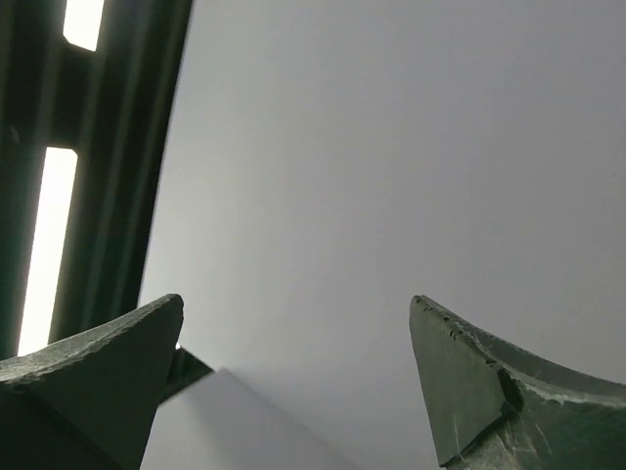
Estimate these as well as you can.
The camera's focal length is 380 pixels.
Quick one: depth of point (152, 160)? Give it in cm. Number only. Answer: 172.3
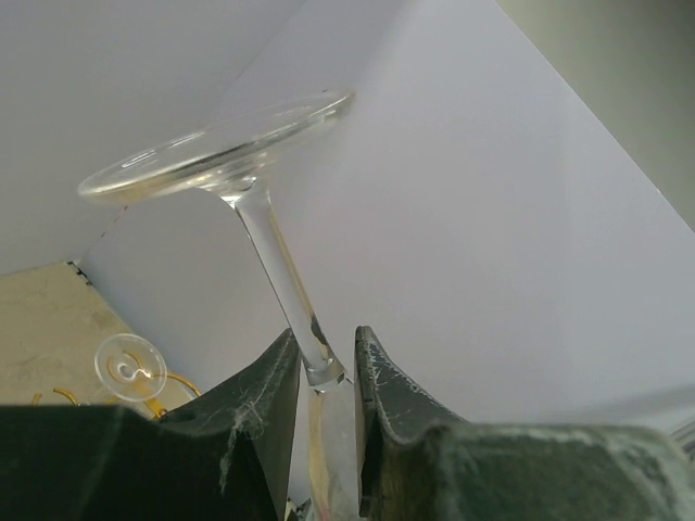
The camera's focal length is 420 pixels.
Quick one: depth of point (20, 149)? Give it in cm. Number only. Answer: 54.4
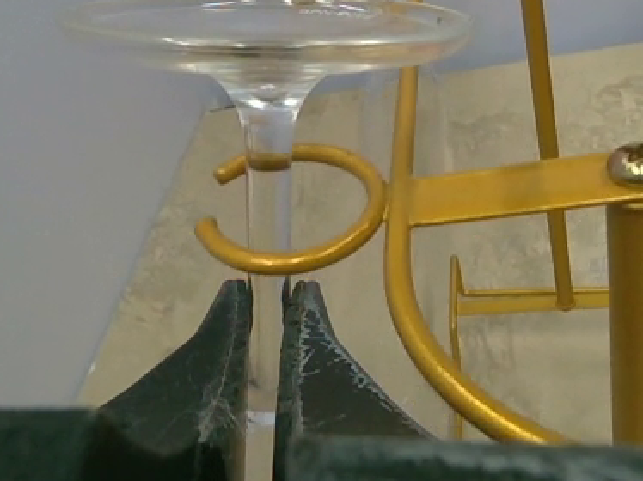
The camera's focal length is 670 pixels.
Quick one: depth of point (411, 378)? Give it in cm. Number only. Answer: 49.0
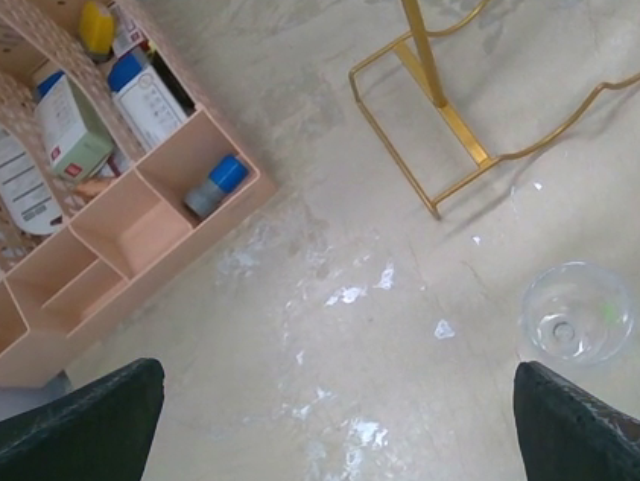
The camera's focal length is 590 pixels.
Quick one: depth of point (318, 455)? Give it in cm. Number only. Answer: 51.5
